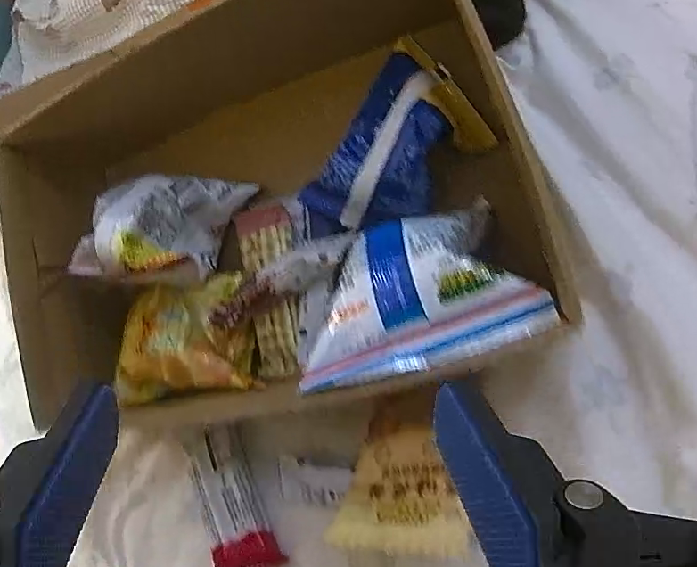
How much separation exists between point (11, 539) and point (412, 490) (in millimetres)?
186

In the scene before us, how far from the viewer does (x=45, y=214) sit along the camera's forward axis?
0.308m

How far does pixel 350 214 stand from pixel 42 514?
23.1cm

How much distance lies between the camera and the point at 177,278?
11.18 inches

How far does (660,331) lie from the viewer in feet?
0.739

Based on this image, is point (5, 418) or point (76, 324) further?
point (5, 418)

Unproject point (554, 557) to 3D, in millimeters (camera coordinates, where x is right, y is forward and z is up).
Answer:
(32, 71, -41)

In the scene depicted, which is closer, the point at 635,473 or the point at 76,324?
the point at 635,473

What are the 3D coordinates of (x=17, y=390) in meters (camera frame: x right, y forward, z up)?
(-0.286, 0.413, -0.099)

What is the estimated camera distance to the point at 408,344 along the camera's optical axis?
21.9 cm

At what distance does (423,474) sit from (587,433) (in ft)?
0.260

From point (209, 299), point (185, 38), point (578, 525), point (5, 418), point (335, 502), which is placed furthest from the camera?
point (5, 418)

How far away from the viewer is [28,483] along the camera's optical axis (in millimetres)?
76

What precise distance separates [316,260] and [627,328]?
156 mm

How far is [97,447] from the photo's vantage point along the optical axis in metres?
0.098

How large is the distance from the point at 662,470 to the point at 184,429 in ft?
0.889

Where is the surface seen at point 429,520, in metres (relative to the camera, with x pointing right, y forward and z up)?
(0.035, 0.210, -0.097)

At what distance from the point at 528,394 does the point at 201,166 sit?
0.794ft

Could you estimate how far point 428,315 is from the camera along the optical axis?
0.216m

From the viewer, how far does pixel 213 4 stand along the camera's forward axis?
0.738 ft

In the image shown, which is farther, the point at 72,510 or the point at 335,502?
the point at 335,502

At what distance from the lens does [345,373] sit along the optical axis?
0.736ft

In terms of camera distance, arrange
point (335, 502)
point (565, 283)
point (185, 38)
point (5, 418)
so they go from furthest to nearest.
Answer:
point (5, 418)
point (335, 502)
point (185, 38)
point (565, 283)
